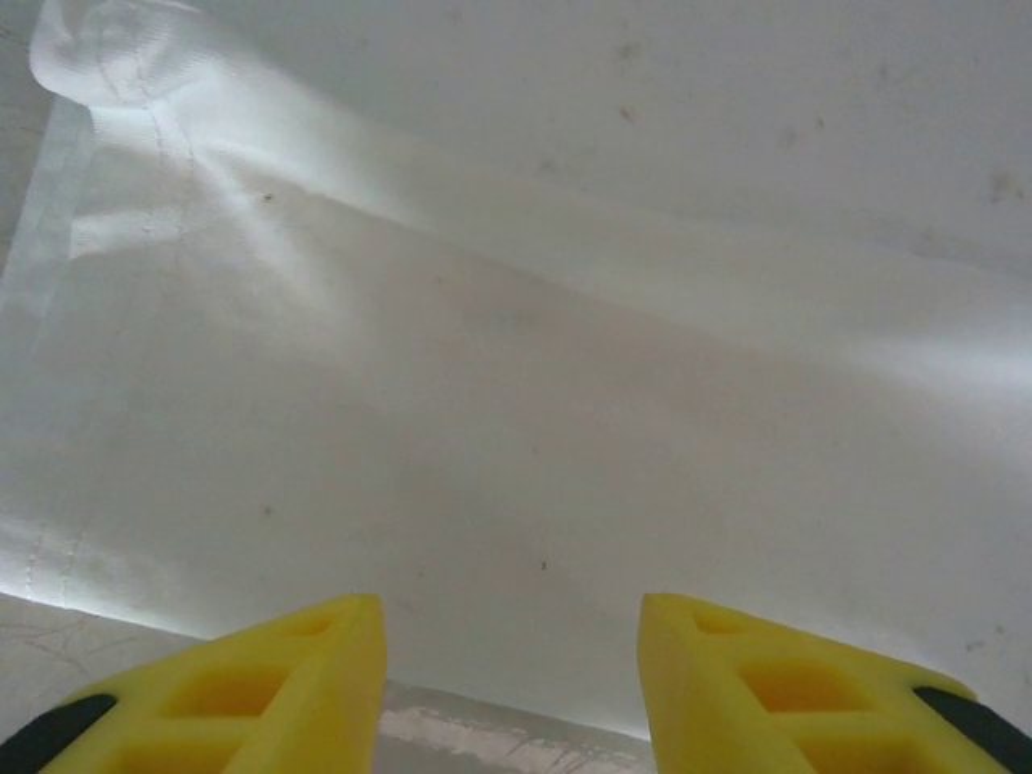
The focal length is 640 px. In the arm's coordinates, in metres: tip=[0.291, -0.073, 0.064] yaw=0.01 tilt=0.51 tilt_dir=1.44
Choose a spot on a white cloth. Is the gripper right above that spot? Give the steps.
White cloth: pixel (324, 353)
Going straight down, the gripper lands at: (494, 559)
Error right in the picture ≈ -0.037 m
Error up in the picture ≈ 0.045 m
Picture right, in the arm's axes = (cos(yaw), sin(yaw)) = (cos(0.01), sin(0.01)) = (1.000, 0.010)
Picture up, in the arm's axes = (-sin(yaw), cos(yaw)) = (-0.010, 1.000)
Move = error right · picture right + error up · picture up = -0.037 · (1.000, 0.010) + 0.045 · (-0.010, 1.000) = (-0.037, 0.045) m
Goal = tip + move = (0.291, -0.073) + (-0.037, 0.045) = (0.254, -0.028) m
Distance to move = √((-0.037)² + 0.045²) = 0.058 m
Lined up (within 0.02 m)? 0.058 ≥ 0.02, so no
